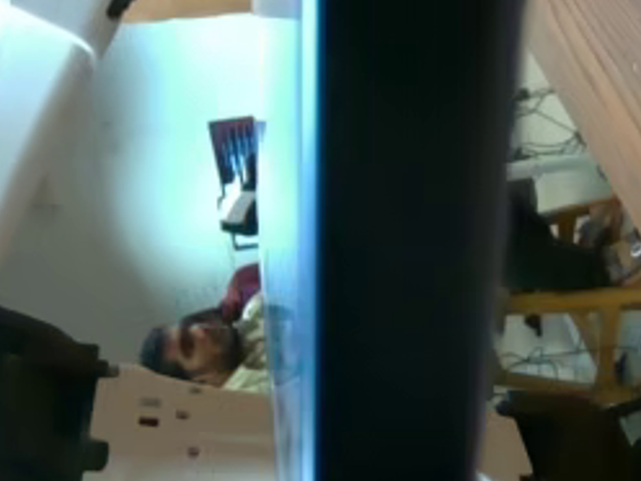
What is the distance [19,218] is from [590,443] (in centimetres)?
26.5

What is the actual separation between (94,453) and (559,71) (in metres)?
0.582

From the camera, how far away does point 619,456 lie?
37.8cm

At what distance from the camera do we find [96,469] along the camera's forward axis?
0.316m

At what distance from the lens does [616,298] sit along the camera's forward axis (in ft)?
7.316

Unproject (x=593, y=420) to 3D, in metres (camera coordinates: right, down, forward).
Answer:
(0.129, 0.085, 0.389)

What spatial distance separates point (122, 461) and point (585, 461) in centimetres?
20.0

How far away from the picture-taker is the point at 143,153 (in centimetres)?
379.7

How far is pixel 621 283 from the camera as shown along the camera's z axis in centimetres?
227.6

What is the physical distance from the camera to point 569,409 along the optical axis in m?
0.390

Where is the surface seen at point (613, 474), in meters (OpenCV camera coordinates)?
(0.132, 0.105, 0.367)

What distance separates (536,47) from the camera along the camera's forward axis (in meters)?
0.821

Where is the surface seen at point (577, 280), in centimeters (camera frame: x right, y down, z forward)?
(68.9, 10.9, 222.9)

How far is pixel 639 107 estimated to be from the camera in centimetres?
59.2

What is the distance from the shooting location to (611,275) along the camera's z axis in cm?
227.5
